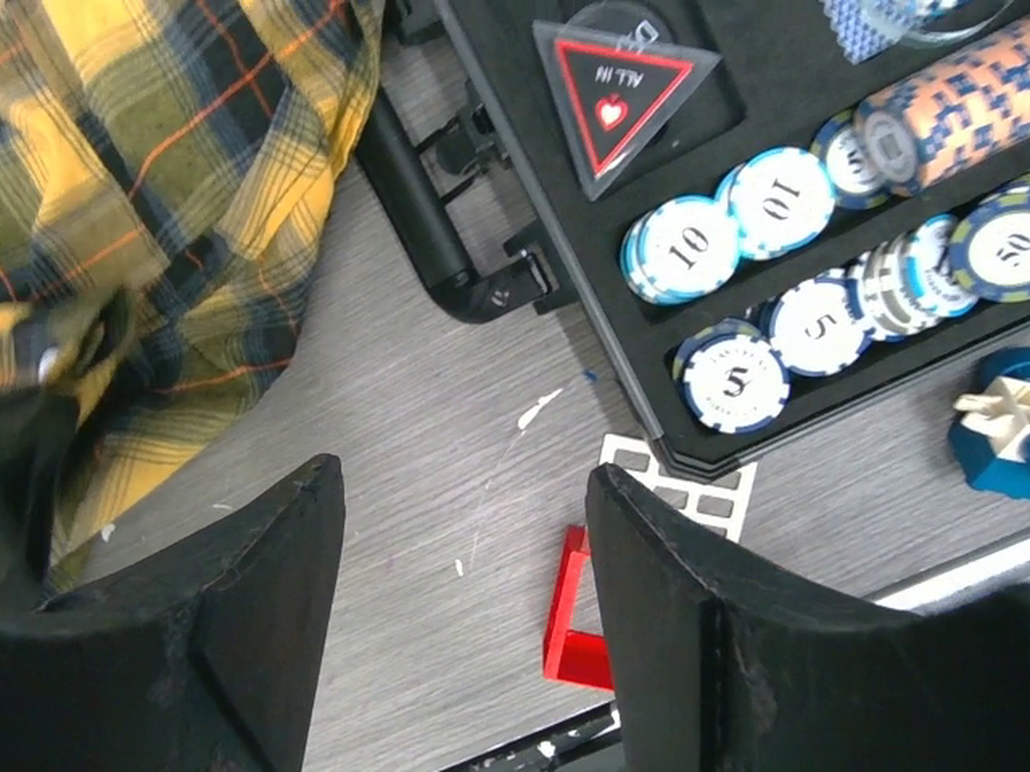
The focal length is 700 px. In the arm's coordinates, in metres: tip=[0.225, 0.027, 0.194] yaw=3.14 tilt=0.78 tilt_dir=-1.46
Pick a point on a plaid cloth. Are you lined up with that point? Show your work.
Plaid cloth: at (76, 153)
Going straight down, the gripper lands at: (510, 392)
Offset right in the image ≈ -0.193 m
Offset up in the image ≈ 0.109 m
Image right, in the arm's axes = (cos(yaw), sin(yaw)) = (cos(3.14), sin(3.14)) = (-1.000, 0.002)
Image up, in the arm's axes = (-sin(yaw), cos(yaw)) = (-0.002, -1.000)
Move = offset right × image right + offset up × image up = -0.193 × (-1.000, 0.002) + 0.109 × (-0.002, -1.000) = (0.193, -0.109) m
New position = tip + move = (0.225, 0.027) + (0.193, -0.109) = (0.418, -0.082) m
Distance to move = √(0.193² + (-0.109)²) = 0.222 m
Lined up (within 0.02 m)? 0.222 ≥ 0.02, so no
